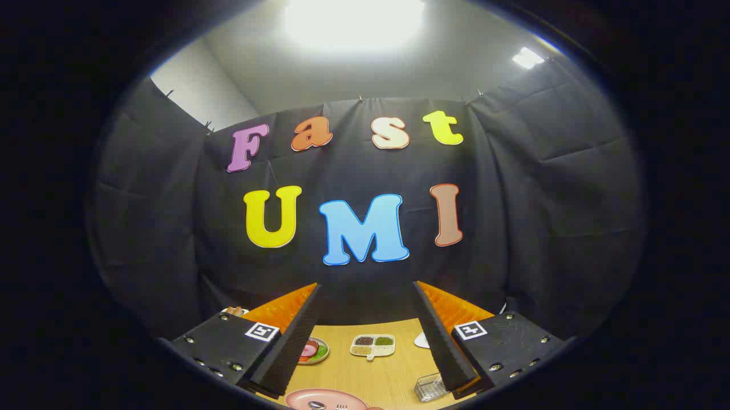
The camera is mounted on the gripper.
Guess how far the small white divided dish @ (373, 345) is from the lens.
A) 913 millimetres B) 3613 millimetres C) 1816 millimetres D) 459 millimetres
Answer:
D
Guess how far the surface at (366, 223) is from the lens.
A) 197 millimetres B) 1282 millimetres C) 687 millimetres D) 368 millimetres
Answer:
C
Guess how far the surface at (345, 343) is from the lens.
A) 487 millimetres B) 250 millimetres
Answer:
A
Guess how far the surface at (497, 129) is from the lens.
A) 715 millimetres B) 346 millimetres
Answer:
A
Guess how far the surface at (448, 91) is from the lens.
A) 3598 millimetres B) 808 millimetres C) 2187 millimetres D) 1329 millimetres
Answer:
D
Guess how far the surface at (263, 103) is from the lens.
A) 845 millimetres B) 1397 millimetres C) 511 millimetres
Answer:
B
